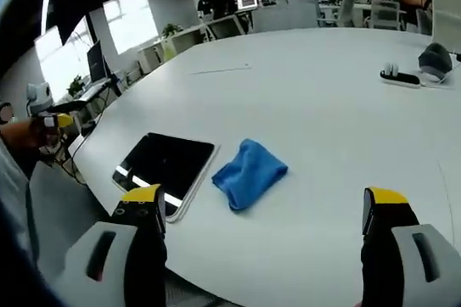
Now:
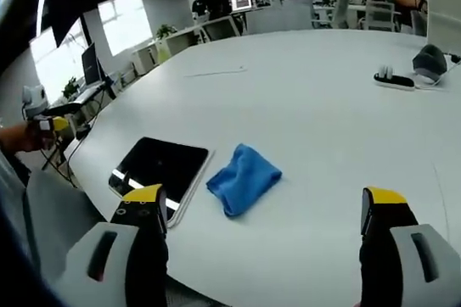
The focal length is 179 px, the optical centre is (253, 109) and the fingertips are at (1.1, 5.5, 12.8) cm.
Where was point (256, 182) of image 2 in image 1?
[262, 177]
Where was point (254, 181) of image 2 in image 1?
[259, 176]
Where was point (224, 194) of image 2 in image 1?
[229, 188]
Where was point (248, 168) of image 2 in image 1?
[253, 163]
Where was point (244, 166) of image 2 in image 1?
[249, 161]
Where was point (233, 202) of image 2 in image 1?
[239, 196]
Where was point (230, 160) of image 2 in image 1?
[235, 155]
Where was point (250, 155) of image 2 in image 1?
[256, 150]
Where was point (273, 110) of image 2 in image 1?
[279, 106]
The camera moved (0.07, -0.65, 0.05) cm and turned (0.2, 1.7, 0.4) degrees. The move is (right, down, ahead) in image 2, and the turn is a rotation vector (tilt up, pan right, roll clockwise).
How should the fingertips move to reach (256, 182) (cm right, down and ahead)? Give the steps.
Match in image 1: (262, 177)
Lens distortion: small
Without the rotation = (262, 177) rotated by (-0.2, -1.7, -0.4) degrees = (257, 178)
Parallax in y = 178 − 182 = -4 px, too small to triangulate
Estimated depth ≈ 22.6 cm
Right of the camera ≈ 0.4 cm
Down from the camera ≈ 9.8 cm
From the fingertips = (right, down, depth) − fingertips = (0.4, 9.8, 22.6) − (1.1, 5.5, 12.8) = (-0.7, 4.3, 9.8) cm
Between the fingers? no
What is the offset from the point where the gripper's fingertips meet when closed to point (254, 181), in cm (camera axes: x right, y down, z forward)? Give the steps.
Match in image 1: (259, 176)
Lens distortion: small
Without the rotation = (259, 176) rotated by (-0.2, -1.7, -0.4) degrees = (254, 177)
Parallax in y = 177 − 181 = -4 px, too small to triangulate
Estimated depth ≈ 22.7 cm
Right of the camera ≈ 0.1 cm
Down from the camera ≈ 9.7 cm
From the fingertips = (right, down, depth) − fingertips = (0.1, 9.7, 22.7) − (1.1, 5.5, 12.8) = (-1.0, 4.2, 9.9) cm
Between the fingers? no
